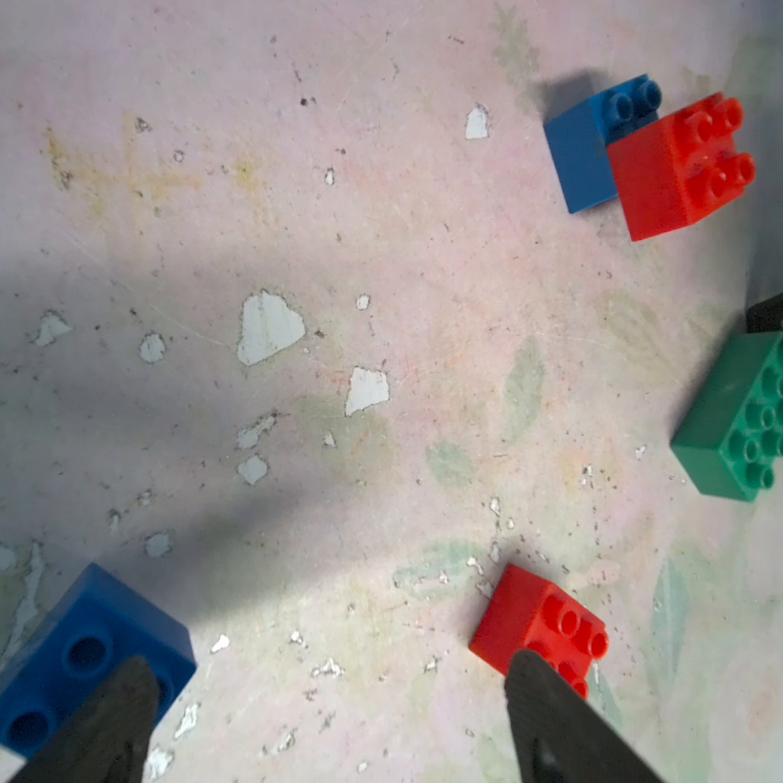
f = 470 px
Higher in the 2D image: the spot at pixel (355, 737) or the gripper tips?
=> the gripper tips
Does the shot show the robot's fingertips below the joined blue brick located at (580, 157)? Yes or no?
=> yes
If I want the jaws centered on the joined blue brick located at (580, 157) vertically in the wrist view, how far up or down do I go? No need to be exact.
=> 8 centimetres up
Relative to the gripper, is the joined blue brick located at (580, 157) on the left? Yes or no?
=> no
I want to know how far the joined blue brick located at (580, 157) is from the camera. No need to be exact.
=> about 16 centimetres
